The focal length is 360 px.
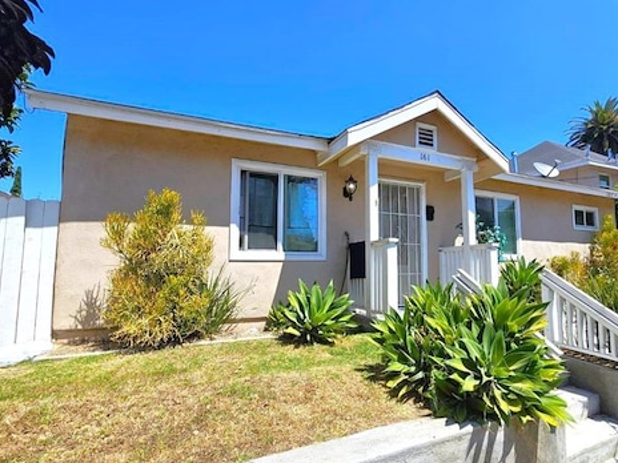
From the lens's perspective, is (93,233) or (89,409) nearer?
(89,409)

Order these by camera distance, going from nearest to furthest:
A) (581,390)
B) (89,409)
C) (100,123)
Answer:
1. (89,409)
2. (581,390)
3. (100,123)

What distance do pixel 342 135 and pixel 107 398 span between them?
189 inches

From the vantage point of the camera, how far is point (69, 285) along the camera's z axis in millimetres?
5603

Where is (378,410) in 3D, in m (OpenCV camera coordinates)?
(0.61, 1.53, 2.98)

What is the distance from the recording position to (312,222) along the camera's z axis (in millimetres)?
6916

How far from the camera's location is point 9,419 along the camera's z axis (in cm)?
306

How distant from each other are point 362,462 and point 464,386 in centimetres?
99

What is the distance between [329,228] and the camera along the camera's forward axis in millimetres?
6932

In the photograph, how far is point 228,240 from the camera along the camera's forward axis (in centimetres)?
631

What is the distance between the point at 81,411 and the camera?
3155 millimetres

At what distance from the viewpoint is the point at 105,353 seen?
16.2 feet

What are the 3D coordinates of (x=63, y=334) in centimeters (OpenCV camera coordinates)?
(-343, 147, 558)

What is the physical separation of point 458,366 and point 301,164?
4862 millimetres

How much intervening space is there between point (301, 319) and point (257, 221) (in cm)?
221

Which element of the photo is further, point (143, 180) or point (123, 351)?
point (143, 180)

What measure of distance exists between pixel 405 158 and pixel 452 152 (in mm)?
1234

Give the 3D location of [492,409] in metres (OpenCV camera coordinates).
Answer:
(1.45, 1.40, 2.62)

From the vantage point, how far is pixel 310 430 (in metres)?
2.71

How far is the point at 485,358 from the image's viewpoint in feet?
9.18

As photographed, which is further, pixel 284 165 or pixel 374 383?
pixel 284 165

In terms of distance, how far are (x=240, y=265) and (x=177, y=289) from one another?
55.6 inches

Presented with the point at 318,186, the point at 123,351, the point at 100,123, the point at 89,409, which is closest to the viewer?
the point at 89,409
